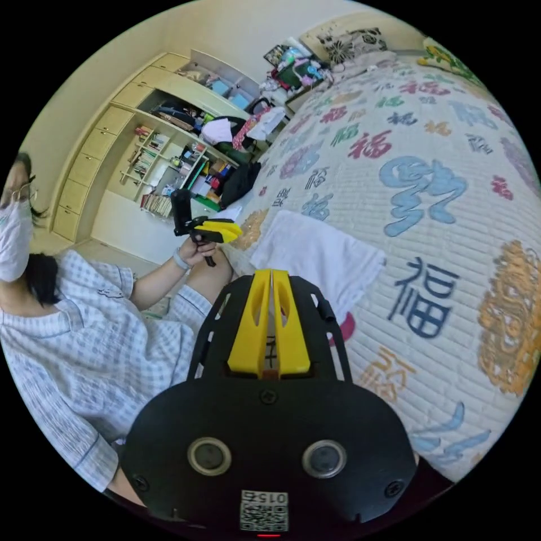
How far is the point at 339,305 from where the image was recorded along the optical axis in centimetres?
20.1

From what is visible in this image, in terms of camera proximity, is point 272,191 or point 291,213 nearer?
point 291,213

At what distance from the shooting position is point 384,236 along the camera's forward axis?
181mm

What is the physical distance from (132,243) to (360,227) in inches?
120.32

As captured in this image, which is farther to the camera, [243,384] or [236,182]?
[236,182]

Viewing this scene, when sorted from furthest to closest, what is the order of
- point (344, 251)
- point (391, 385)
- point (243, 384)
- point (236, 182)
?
1. point (236, 182)
2. point (344, 251)
3. point (391, 385)
4. point (243, 384)

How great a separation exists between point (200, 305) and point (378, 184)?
0.522 m

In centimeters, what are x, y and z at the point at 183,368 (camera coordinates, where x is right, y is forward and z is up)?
(-19.4, 28.5, -20.5)

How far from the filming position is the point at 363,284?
18.6 cm

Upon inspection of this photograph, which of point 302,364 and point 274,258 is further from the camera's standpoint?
point 274,258

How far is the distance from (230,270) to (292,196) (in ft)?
1.183

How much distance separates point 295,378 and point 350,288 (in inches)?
6.72

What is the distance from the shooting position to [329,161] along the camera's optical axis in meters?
0.317

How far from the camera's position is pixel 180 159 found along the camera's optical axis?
175.0cm

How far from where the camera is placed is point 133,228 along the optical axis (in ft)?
6.305

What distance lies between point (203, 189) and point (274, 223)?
2.282 m

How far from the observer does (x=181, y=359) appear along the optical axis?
0.968 feet

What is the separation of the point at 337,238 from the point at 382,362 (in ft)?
0.622

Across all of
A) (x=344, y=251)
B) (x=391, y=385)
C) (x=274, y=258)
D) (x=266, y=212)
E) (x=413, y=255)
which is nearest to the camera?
(x=391, y=385)

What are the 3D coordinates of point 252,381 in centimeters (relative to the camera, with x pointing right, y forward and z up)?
(-0.7, 4.9, -3.8)

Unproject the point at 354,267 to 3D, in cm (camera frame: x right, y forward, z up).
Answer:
(11.4, 20.2, 1.1)

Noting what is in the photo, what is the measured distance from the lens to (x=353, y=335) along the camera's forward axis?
0.176 meters

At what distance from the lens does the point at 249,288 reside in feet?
0.325
